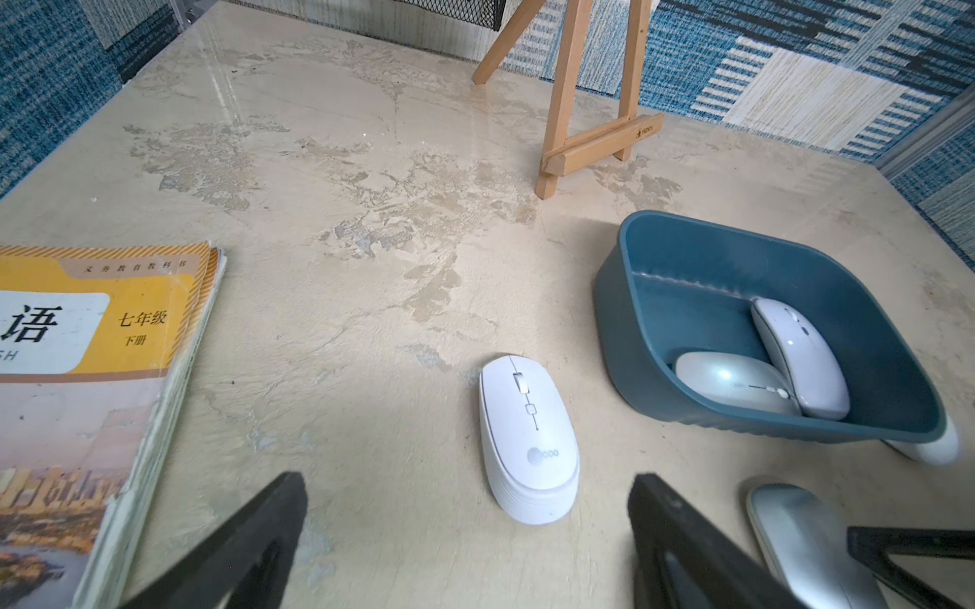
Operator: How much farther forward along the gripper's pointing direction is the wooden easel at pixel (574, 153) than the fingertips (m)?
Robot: 0.279 m
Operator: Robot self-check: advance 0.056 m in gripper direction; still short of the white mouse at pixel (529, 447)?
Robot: yes
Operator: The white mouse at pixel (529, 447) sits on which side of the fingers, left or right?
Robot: right
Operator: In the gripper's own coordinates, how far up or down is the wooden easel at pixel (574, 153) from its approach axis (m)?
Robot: up by 0.055 m
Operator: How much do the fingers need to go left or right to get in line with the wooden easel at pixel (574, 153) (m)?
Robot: right by 0.097 m
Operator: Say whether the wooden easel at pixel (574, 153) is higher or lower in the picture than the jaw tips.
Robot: higher
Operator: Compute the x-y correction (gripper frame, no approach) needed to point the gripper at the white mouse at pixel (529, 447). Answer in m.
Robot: right by 0.034 m, down by 0.077 m
